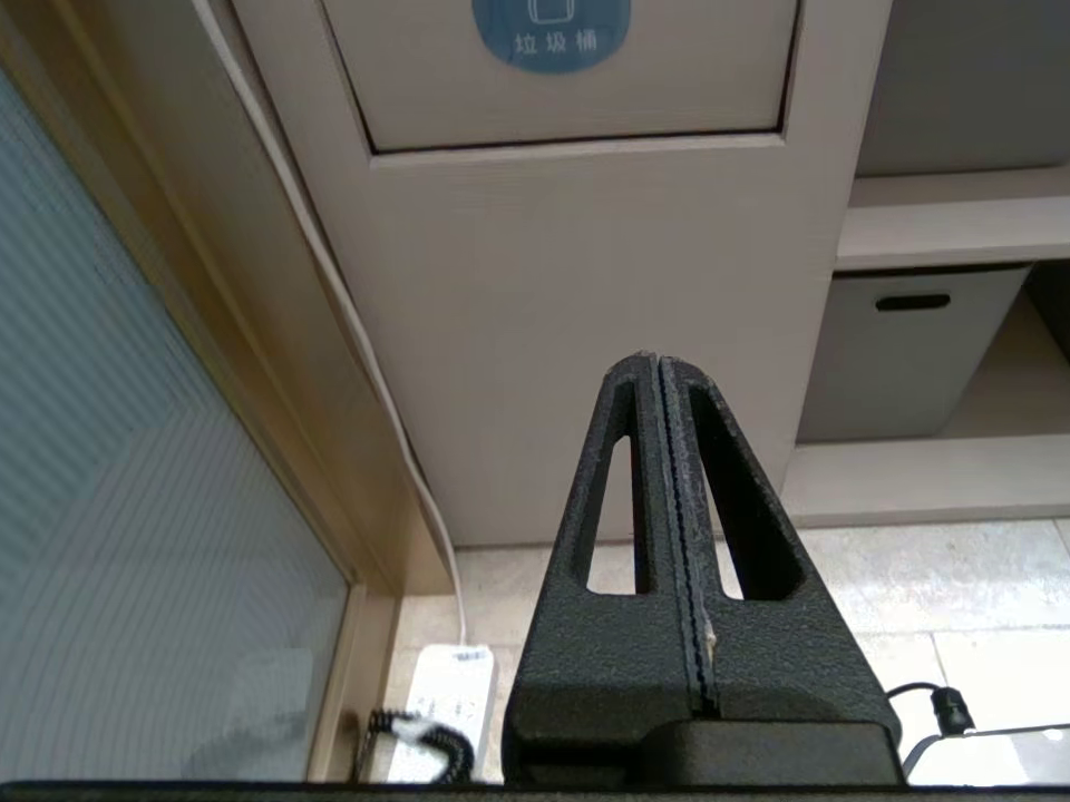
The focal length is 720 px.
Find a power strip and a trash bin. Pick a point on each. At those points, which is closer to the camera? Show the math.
Power strip: at (448, 707), depth ≈ 78.4 cm
Trash bin: at (560, 67), depth ≈ 47.3 cm
Comparison: 47.3 < 78.4
Answer: trash bin
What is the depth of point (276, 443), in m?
0.640
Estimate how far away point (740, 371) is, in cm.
68.4
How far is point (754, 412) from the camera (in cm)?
73.0
